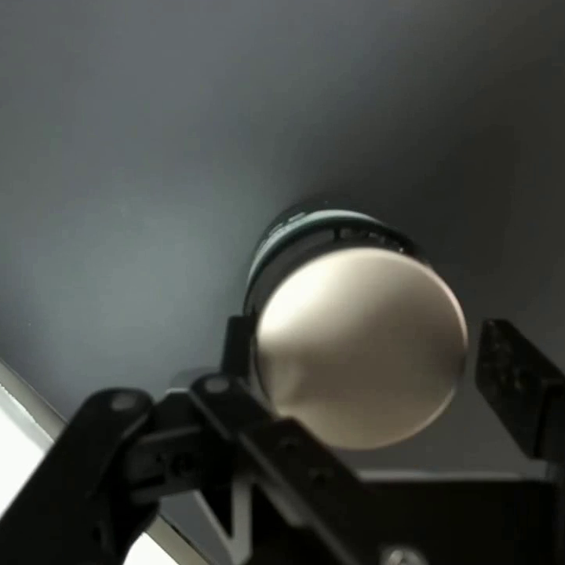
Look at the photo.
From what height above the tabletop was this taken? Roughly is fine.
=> 260 millimetres
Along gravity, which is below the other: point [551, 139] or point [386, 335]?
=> point [551, 139]
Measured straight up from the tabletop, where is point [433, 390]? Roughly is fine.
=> 115 millimetres
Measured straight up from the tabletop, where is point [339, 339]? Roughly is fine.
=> 115 millimetres
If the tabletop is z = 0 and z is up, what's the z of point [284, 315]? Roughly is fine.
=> 115 millimetres
